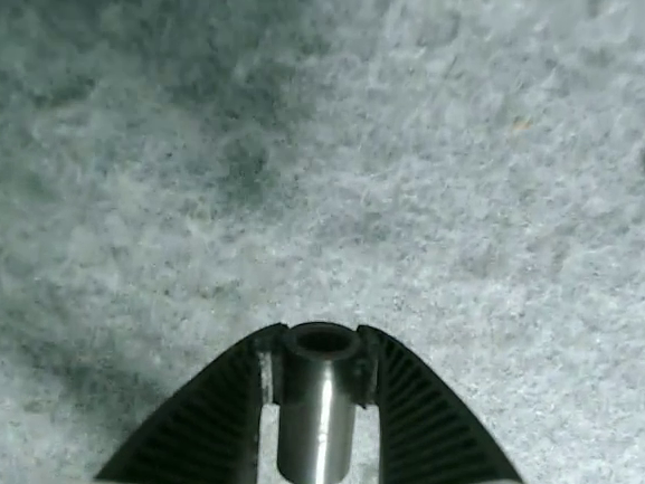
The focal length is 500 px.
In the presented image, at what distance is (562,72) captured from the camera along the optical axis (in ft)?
0.484

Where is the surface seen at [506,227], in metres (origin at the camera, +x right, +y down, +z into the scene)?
(0.062, -0.005, 0.167)

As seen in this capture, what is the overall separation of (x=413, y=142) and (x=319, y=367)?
0.266ft

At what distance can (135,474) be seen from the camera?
0.253ft

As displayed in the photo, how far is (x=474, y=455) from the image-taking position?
8.6 cm

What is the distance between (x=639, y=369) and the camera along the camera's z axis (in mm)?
185

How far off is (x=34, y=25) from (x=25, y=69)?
1.4 centimetres

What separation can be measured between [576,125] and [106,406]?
20.0cm

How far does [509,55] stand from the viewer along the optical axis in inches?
5.78

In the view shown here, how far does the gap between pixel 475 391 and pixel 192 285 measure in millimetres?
115

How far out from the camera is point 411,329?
18.4cm

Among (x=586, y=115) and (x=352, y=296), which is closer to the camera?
(x=586, y=115)

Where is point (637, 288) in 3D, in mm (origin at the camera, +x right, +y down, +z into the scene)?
(110, 16, 171)

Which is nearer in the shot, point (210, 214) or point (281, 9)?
point (281, 9)

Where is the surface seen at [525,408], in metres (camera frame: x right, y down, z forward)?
(0.080, 0.066, 0.196)

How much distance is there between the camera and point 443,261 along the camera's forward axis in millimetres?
172

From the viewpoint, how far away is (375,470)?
21.4 cm

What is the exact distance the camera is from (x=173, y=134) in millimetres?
161

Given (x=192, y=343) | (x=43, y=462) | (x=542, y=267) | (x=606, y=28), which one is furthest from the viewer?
(x=43, y=462)

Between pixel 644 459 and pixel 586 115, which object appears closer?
pixel 586 115

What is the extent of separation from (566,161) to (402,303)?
71 mm

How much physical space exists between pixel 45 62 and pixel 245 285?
92 millimetres

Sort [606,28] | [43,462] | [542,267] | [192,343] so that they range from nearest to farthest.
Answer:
[606,28]
[542,267]
[192,343]
[43,462]
